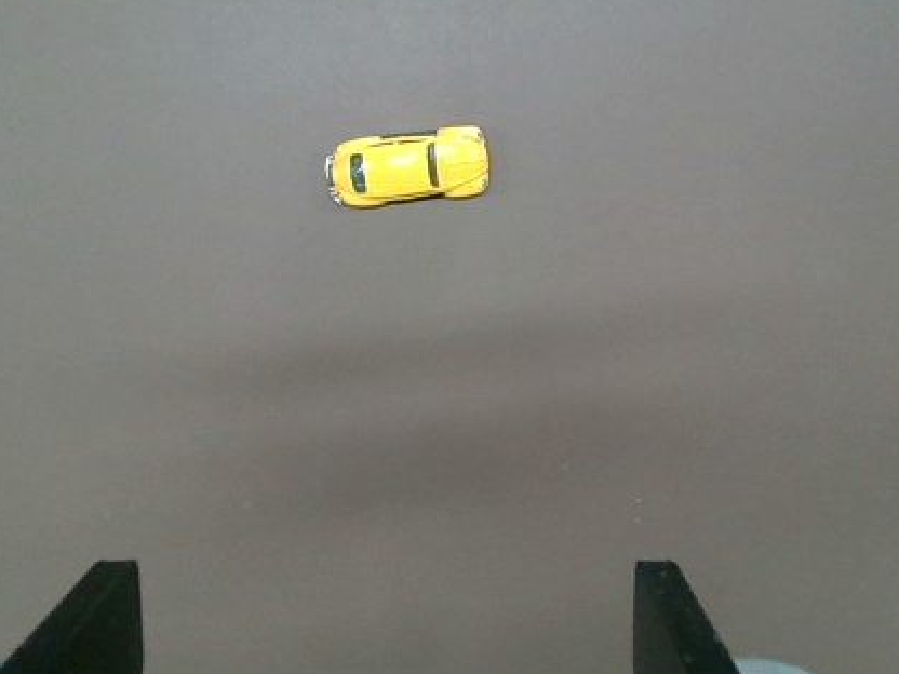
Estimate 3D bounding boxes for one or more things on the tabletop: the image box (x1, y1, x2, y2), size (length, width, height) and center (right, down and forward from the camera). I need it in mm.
- yellow toy car: [324, 125, 488, 207]; [109, 46, 25]; [-28, -114, 559] mm

